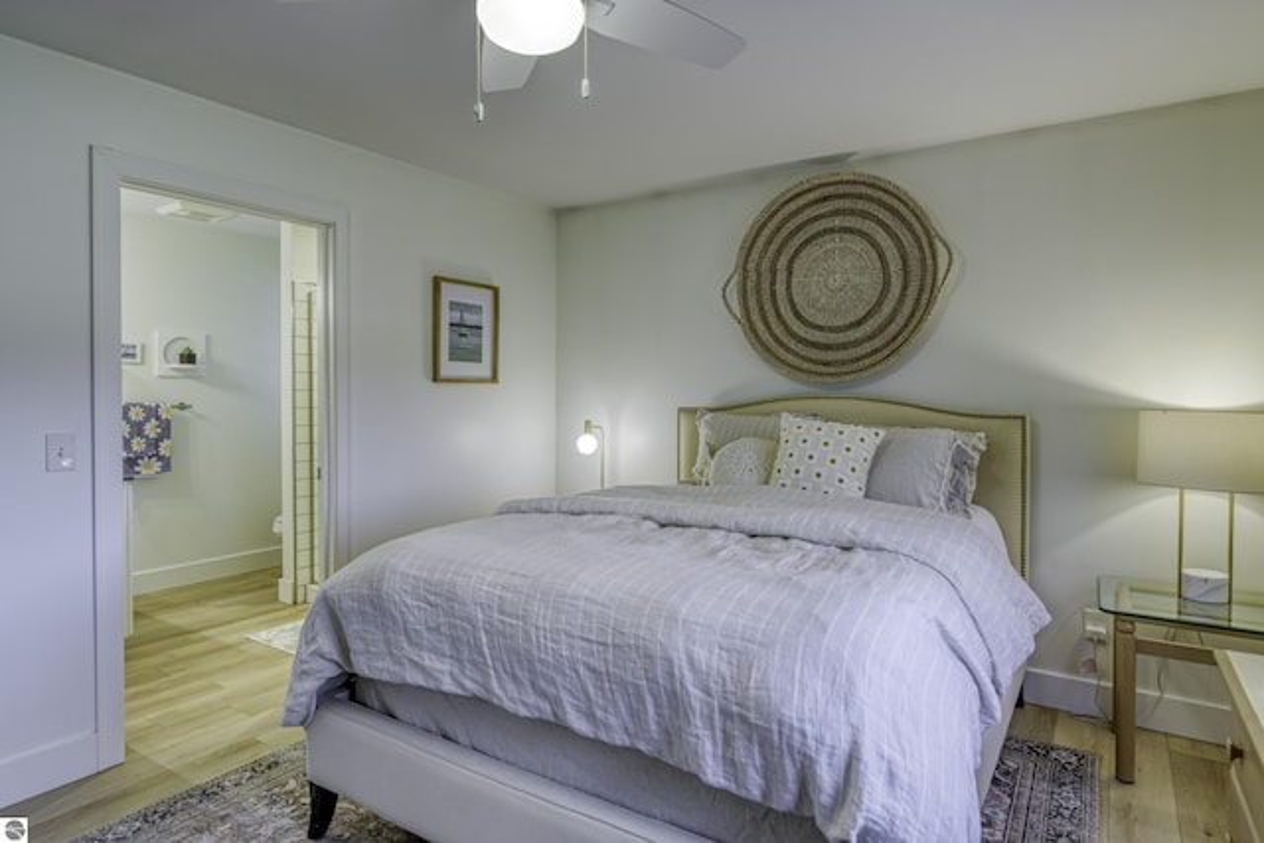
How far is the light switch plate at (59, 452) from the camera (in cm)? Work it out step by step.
Opposite edges: (60, 432), (60, 472)
Real size ~ 12.9 cm
Apparent size = 472 - 432 = 40 px
Focal length ~ 720 px
Distance = focal length * real size / apparent size = 720 * 12.9 / 40 = 232.2 cm
